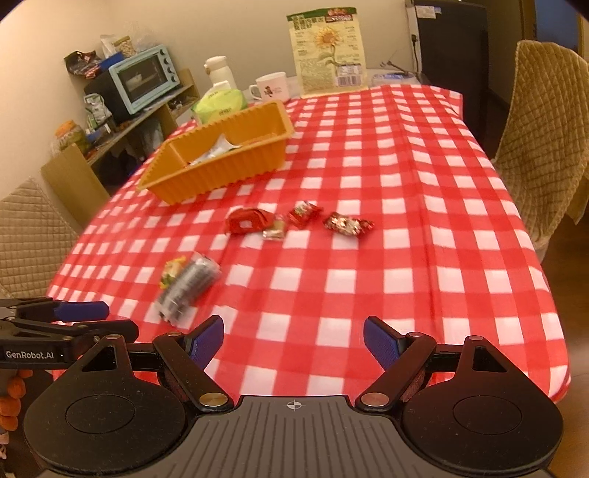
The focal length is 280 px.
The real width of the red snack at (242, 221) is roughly 1.2 inches.
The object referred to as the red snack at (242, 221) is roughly 2.3 inches long.
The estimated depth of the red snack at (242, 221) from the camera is 13.1 inches.
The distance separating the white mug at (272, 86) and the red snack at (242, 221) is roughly 19.8 inches.
